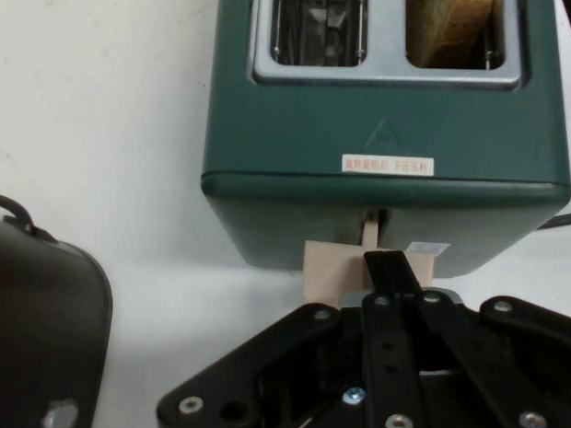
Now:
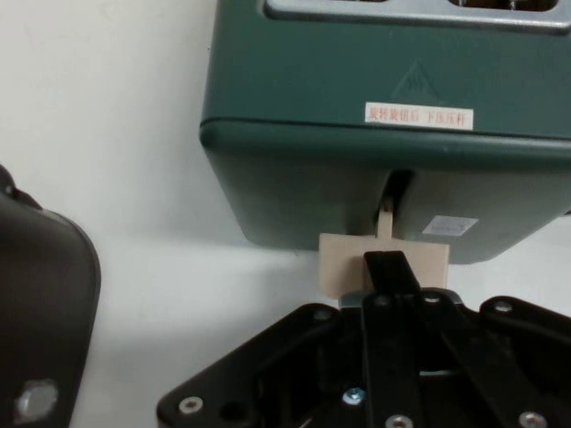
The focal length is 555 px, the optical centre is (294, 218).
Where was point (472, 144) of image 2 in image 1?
[434, 188]
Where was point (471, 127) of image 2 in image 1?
[432, 173]
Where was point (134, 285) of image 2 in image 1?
[142, 308]
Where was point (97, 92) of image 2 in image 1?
[102, 128]
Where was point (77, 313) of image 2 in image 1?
[92, 336]
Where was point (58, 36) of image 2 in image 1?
[63, 76]
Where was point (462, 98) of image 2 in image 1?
[424, 149]
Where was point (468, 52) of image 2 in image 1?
[428, 108]
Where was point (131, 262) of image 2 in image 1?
[139, 286]
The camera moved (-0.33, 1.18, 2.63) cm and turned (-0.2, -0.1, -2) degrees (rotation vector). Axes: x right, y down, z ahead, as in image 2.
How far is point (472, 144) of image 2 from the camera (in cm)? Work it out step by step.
In image 1: (434, 188)
Lens distortion: small
With the camera's turn undone = (434, 188) rotated by (0.2, 0.1, 2) degrees = (436, 191)
Shift in y = 191 - 144 = 47 px
Pixels from centre = 191 - 218 = -27 px
Depth = (focal length * move down - pixels from centre * move ahead) / shift = (555 * 1.18 - (-27) * 2.63) / 47 = (654.9 - (-71.01)) / 47 = 725.91 / 47 = 15.4 cm
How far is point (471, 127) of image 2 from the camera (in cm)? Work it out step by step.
In image 1: (432, 173)
Lens distortion: small
With the camera's turn undone = (432, 173) rotated by (0.2, 0.1, 2) degrees = (435, 176)
Shift in y = 176 - 127 = 49 px
Pixels from centre = 176 - 218 = -42 px
Depth = (focal length * move down - pixels from centre * move ahead) / shift = (555 * 1.18 - (-42) * 2.63) / 49 = (654.9 - (-110.46)) / 49 = 765.36 / 49 = 15.6 cm
